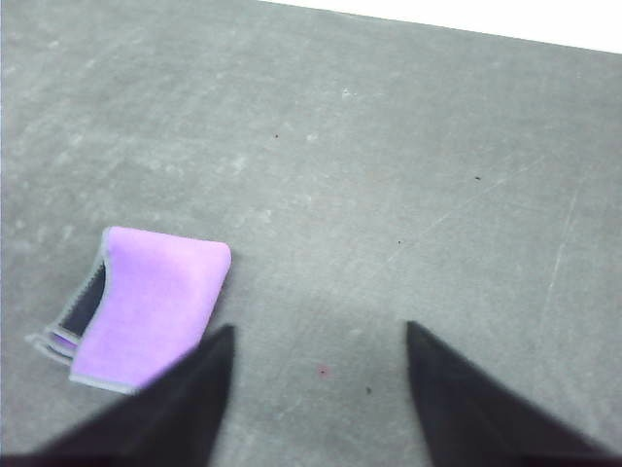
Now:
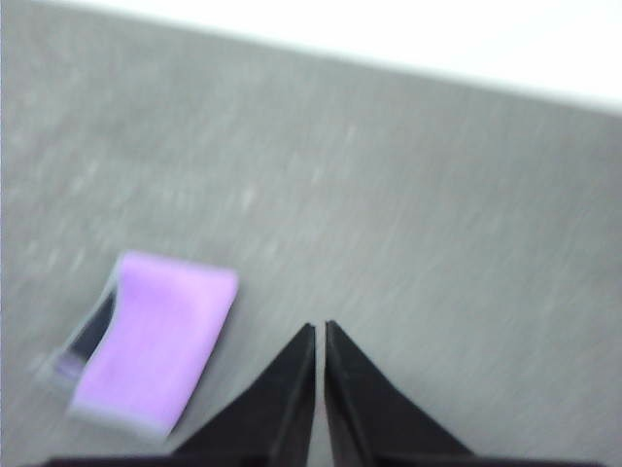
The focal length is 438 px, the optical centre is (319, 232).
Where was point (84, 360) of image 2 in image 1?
[78, 335]
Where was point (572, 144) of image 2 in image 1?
[577, 94]
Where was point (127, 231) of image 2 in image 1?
[116, 203]
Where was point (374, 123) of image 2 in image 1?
[369, 81]
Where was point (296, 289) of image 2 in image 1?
[293, 255]
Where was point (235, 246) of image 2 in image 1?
[228, 215]
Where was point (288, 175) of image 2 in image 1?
[280, 140]
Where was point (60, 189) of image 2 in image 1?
[45, 164]
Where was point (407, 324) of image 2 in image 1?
[409, 286]
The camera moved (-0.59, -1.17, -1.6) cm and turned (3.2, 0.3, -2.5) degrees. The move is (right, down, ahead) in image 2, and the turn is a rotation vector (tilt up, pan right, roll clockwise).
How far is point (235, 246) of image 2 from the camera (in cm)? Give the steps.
In image 1: (228, 215)
Lens distortion: small
With the camera's turn undone = (228, 215) rotated by (-3.2, -0.3, 2.5) degrees = (226, 235)
Disparity in y = 235 - 246 = -11 px
Pixels from centre = 235 - 232 = 3 px
Depth = (focal length * move down - pixels from centre * move ahead) / disparity = (438 * (-1.17) - 3 * (-1.6)) / (-11) = (-512.46 - (-4.8)) / (-11) = -507.66 / (-11) = 46.2 cm
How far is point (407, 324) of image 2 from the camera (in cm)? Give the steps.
In image 1: (409, 286)
Lens distortion: small
With the camera's turn undone = (409, 286) rotated by (-3.2, -0.3, 2.5) degrees = (404, 315)
Disparity in y = 315 - 324 = -9 px, too small to triangulate
Depth by eye ≈ 39.8 cm
